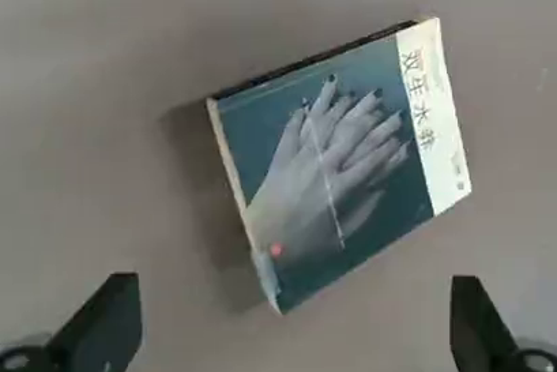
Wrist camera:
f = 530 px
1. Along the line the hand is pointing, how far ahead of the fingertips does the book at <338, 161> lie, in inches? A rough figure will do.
9
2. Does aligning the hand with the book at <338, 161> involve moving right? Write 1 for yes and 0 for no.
1
